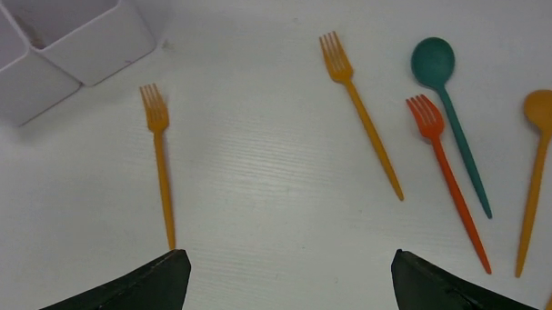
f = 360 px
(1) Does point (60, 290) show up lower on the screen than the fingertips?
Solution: Yes.
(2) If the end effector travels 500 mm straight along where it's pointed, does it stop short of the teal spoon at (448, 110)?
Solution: no
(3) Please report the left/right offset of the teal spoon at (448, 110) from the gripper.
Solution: Approximately 14.9 cm right.
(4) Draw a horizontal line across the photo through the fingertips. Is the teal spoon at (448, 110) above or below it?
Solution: In the photo, the teal spoon at (448, 110) is above the fingertips.
